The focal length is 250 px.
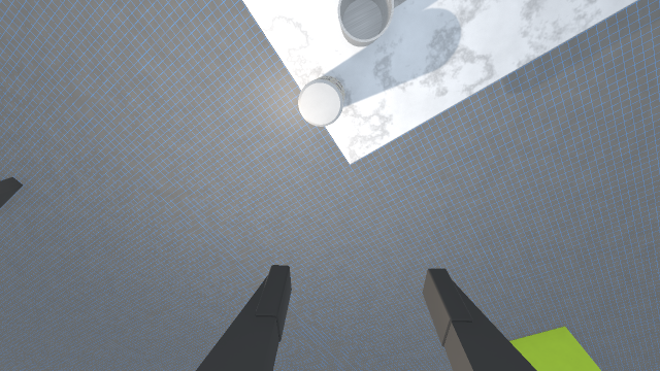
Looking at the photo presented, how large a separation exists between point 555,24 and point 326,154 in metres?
0.866

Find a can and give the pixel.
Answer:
[322, 101]

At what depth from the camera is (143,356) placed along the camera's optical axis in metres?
2.061

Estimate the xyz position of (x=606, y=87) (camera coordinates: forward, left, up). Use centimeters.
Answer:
(96.5, -107.3, 38.2)

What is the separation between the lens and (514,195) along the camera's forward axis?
1.191m

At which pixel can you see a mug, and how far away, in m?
(365,20), 0.409 m

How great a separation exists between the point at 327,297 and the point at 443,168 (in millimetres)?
1059

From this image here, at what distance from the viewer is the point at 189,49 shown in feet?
3.331

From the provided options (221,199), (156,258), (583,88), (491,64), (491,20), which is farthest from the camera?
(156,258)

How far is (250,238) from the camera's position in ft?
4.684

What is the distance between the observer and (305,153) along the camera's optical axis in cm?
117.4

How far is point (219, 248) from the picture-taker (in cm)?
148.0

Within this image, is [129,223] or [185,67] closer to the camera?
[185,67]

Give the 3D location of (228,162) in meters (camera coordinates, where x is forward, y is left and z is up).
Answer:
(1.225, 0.500, 0.114)

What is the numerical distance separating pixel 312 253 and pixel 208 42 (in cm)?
112.9

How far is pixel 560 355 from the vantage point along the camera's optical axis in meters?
1.458

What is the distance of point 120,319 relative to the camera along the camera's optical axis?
6.117 feet

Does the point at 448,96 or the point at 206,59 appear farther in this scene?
the point at 206,59

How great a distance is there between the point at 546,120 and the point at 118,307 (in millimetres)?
2797
